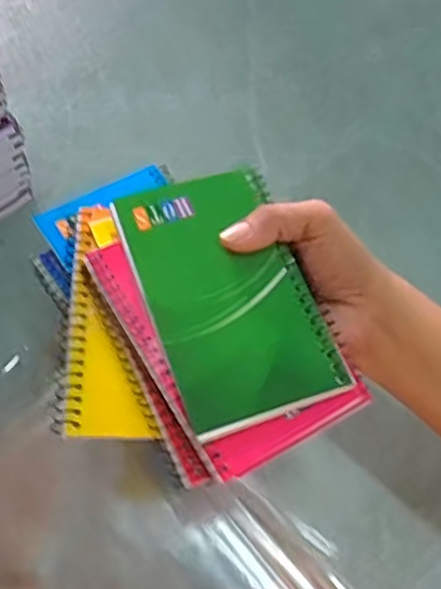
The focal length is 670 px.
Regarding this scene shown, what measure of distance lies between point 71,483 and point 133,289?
7.88 inches

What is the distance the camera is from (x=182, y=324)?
0.323 metres

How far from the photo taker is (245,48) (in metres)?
0.606

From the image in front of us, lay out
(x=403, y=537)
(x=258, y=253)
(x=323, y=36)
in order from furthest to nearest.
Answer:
(x=323, y=36) > (x=403, y=537) > (x=258, y=253)

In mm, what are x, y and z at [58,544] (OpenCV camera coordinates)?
(-109, 167, 457)

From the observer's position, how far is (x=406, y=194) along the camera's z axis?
0.552 meters

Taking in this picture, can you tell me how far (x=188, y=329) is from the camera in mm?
321

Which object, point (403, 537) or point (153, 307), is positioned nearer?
point (153, 307)

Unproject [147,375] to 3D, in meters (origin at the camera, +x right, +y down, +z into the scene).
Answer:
(-0.035, 0.039, 0.321)

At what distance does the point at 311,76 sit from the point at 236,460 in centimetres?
40.4

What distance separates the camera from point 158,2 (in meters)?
0.626

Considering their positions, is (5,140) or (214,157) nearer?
(5,140)

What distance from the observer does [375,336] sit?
353 millimetres

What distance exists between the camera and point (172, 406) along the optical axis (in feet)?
1.027

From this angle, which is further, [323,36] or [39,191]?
[323,36]

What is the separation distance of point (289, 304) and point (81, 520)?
23.7 cm

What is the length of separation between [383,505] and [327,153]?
0.921 feet

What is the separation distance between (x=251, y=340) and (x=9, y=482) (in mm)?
240

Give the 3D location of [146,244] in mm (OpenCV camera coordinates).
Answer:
(-37, -25, 339)

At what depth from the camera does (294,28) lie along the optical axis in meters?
0.619

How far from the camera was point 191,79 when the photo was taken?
0.591m

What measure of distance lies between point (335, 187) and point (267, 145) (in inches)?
2.69

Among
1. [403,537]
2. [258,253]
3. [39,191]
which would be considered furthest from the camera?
[39,191]
